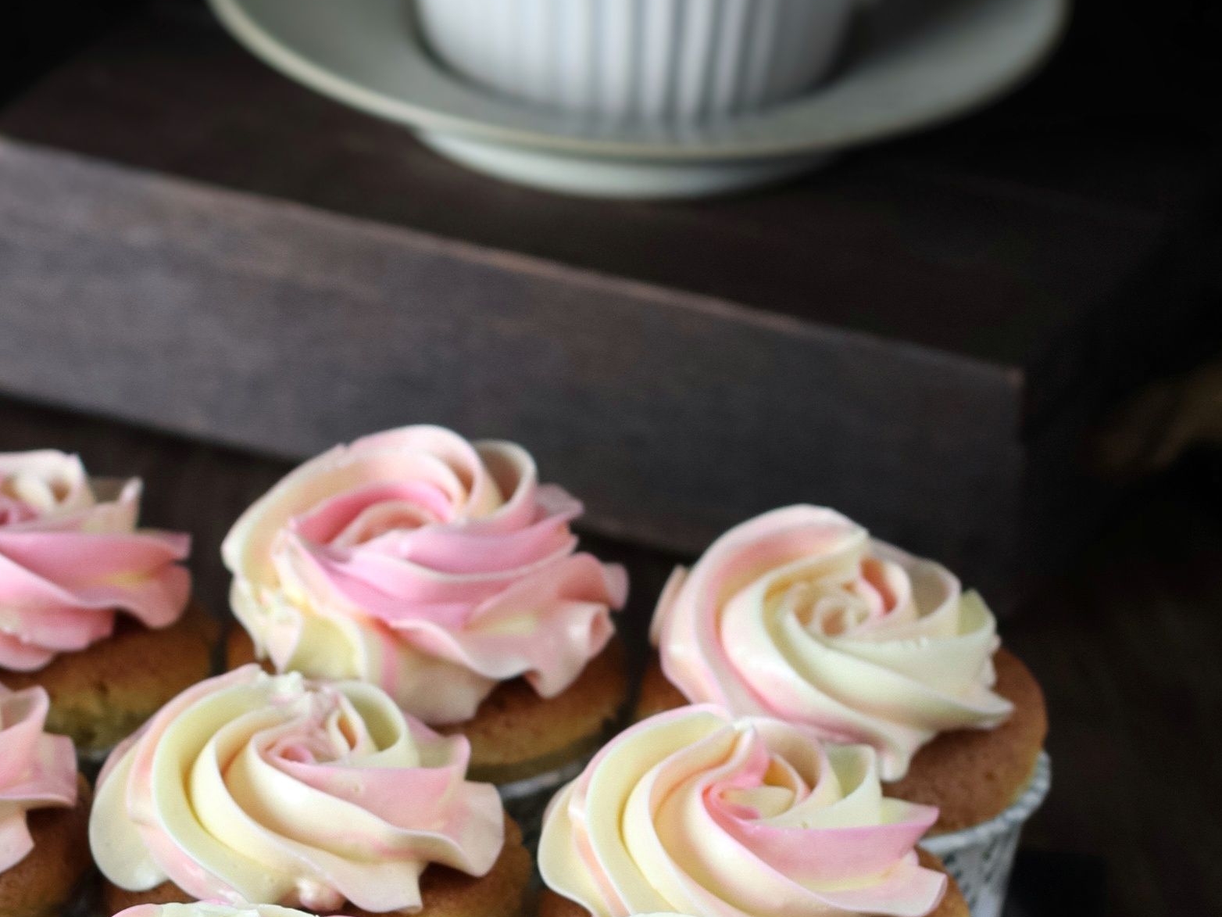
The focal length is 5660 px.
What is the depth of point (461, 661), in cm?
81.3
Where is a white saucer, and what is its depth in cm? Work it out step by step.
Location: (381, 63)
Endpoints: (212, 1), (1024, 76)
Span in pixels = √((1024 − 212)² + (76 − 1)²) = 815 px
True span ≈ 13.9 cm
Distance from the camera = focal length × true span / span in pixels = 5660 × 13.9 / 815 = 96.5 cm
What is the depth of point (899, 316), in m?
0.908
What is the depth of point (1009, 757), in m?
0.813
